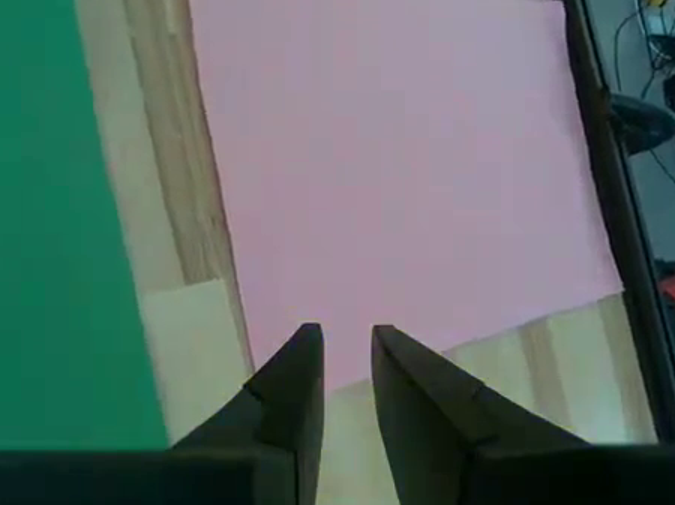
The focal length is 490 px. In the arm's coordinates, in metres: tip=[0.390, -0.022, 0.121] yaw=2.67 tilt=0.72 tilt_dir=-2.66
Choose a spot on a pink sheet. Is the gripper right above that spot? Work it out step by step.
Pink sheet: at (392, 174)
Spot straight below the gripper: (203, 357)
Offset right in the image ~ 0.106 m
Offset up in the image ~ 0.105 m
Image right, in the arm's axes = (cos(yaw), sin(yaw)) = (cos(2.67), sin(2.67)) = (-0.891, 0.454)
Image up, in the arm's axes = (-sin(yaw), cos(yaw)) = (-0.454, -0.891)
Move = offset right * image right + offset up * image up = 0.106 * (-0.891, 0.454) + 0.105 * (-0.454, -0.891) = (-0.142, -0.045) m
Goal = tip + move = (0.390, -0.022) + (-0.142, -0.045) = (0.248, -0.067) m
Length of the move = sqrt((-0.142)**2 + (-0.045)**2) = 0.149 m
Lined up (within 0.02 m)? 0.149 >= 0.02, so no
